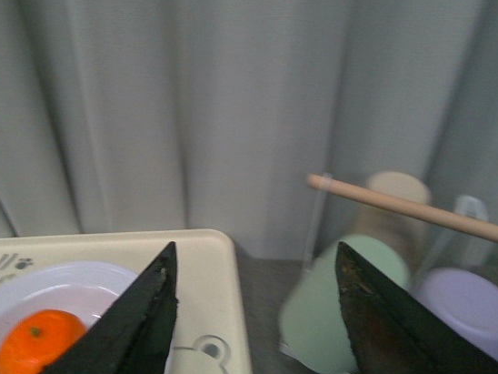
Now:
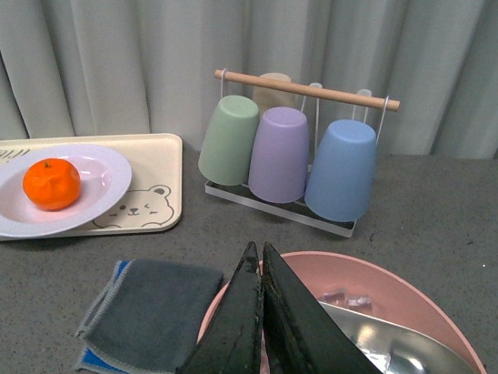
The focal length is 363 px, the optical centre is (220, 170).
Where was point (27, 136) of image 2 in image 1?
[14, 235]
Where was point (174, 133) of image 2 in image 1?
[221, 229]
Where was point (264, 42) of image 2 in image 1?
[366, 114]
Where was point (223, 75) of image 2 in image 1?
[325, 185]
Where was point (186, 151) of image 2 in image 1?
[240, 261]
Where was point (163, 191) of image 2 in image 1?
[216, 351]
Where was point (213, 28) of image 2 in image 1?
[297, 100]
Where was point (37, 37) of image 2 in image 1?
[24, 111]
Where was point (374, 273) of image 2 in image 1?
out of view
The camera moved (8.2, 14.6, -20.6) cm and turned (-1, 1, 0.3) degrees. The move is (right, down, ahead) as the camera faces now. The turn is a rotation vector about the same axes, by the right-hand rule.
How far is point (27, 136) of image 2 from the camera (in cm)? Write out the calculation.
Same point in image 1: (14, 235)
Lens distortion: small
Without the rotation = (14, 235) rotated by (1, -1, -0.3) degrees = (7, 230)
Disparity in y = 230 − 136 = 94 px
Pixels from centre = 230 − 170 = 60 px
Depth = (focal length × move down − pixels from centre × move ahead) ÷ disparity = (363 × 14.6 − 60 × (-20.6)) ÷ 94 = (5299.8 − (-1236)) ÷ 94 = 6535.8 ÷ 94 = 69.5 cm
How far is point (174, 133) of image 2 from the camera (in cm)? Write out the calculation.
Same point in image 1: (221, 229)
Lens distortion: small
Without the rotation = (221, 229) rotated by (1, -1, -0.3) degrees = (215, 223)
Disparity in y = 223 − 133 = 90 px
Pixels from centre = 223 − 170 = 53 px
Depth = (focal length × move down − pixels from centre × move ahead) ÷ disparity = (363 × 14.6 − 53 × (-20.6)) ÷ 90 = (5299.8 − (-1091.8)) ÷ 90 = 6391.6 ÷ 90 = 71.0 cm
